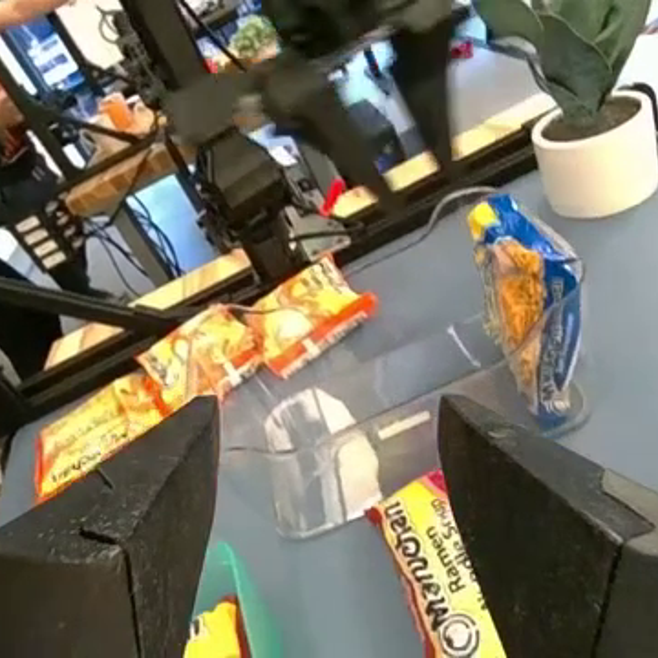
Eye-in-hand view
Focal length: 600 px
(1) Starting at the blue Maruchan noodle packet near (529, 262) in the picture, which horizontal direction leads toward the orange packet near (313, 309), left or right?
Solution: left
(2) Sliding the orange packet near (313, 309) straight sideways in the image until it meets the blue Maruchan noodle packet near (529, 262), which direction would it travel: left or right?
Solution: right
